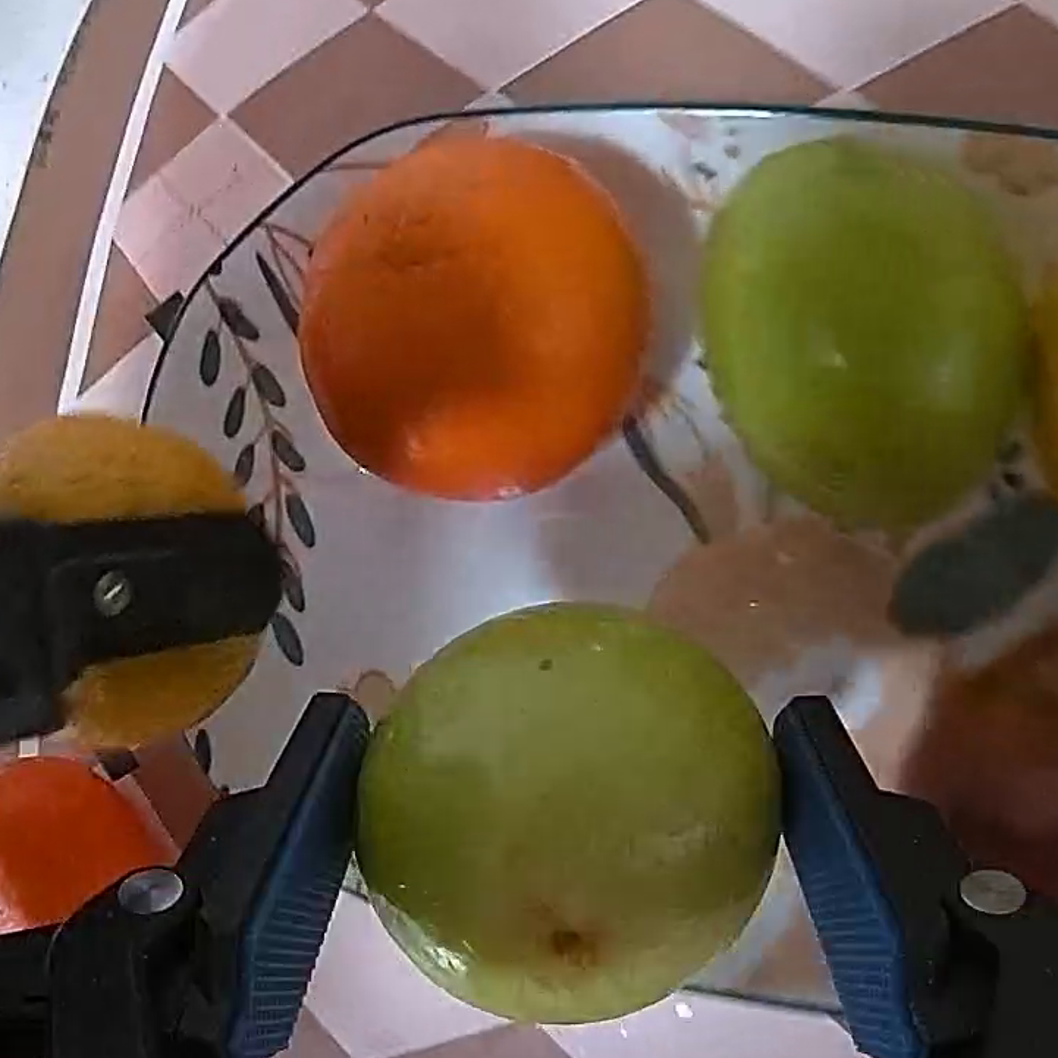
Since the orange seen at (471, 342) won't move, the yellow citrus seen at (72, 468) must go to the right in the image to meet it.
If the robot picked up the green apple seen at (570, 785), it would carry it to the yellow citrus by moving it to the left in the frame.
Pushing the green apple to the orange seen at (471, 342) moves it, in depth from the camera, farther
